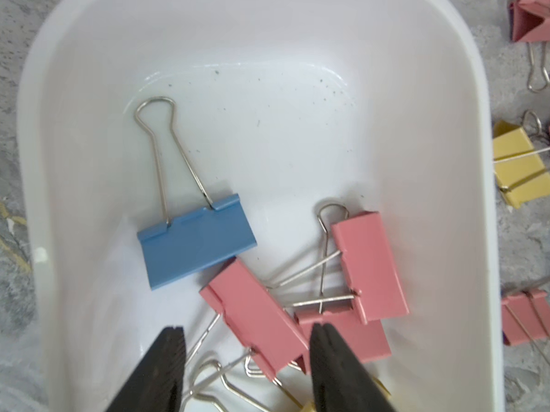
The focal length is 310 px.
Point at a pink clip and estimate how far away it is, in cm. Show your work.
Pixel: (234, 294)
Edge pixels: (219, 272), (290, 361)
Size in the image = √((290 - 219)² + (361 - 272)²) = 114 px
Actual size ≈ 5.1 cm
Distance = focal length · actual size / size in the image = 310 · 5.1 / 114 = 13.9 cm
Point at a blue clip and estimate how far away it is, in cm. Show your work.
Pixel: (188, 243)
Edge pixels: (140, 104), (205, 268)
Size in the image = √((205 - 140)² + (268 - 104)²) = 176 px
Actual size ≈ 7.8 cm
Distance = focal length · actual size / size in the image = 310 · 7.8 / 176 = 13.7 cm
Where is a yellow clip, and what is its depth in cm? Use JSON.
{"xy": [514, 172], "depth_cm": 19.1}
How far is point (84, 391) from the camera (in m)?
0.105
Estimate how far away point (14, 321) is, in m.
0.137
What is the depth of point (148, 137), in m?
0.147
